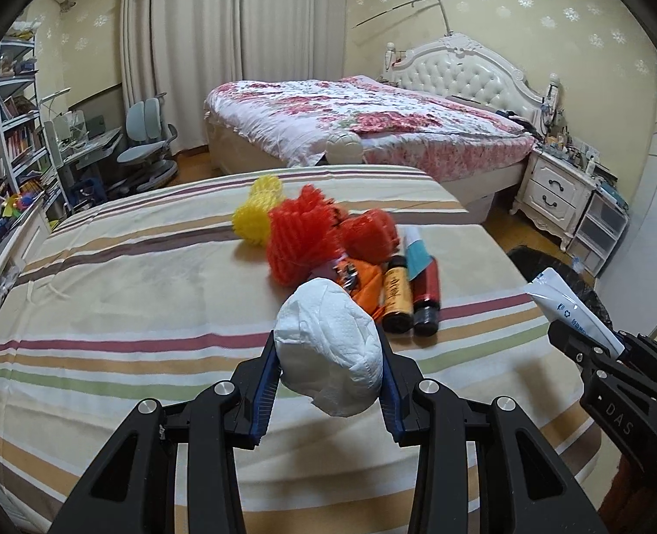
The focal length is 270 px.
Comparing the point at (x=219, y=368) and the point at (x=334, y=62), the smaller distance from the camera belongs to the point at (x=219, y=368).
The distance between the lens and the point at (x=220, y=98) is 1.37 meters.
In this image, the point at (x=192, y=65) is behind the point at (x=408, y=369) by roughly 1.68 meters.
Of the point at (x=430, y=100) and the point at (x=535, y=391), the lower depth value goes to the point at (x=535, y=391).
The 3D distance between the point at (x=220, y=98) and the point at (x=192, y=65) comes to 1.13 meters.
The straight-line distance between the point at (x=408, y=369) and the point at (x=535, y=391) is 0.16 meters.
